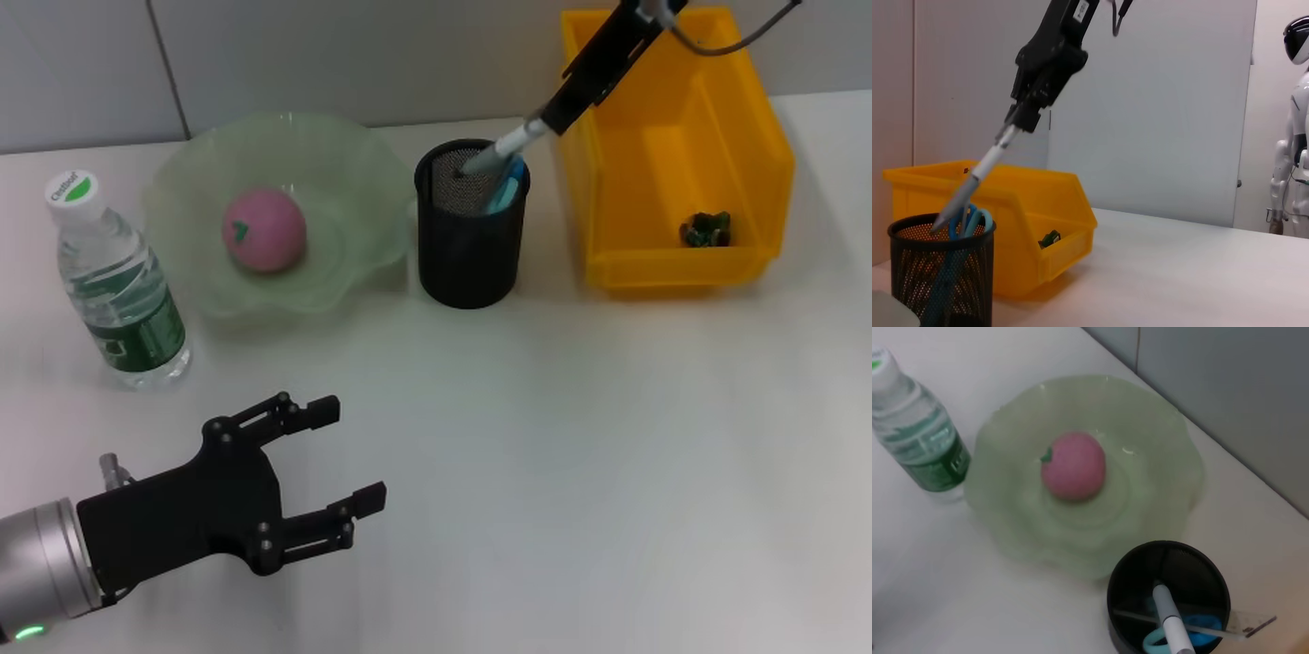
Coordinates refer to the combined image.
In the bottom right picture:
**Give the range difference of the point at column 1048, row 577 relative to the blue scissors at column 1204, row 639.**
116 mm

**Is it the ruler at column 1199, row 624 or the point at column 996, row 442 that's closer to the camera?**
The ruler at column 1199, row 624

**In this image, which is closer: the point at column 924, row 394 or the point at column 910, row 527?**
The point at column 924, row 394

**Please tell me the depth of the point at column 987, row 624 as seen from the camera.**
374 mm

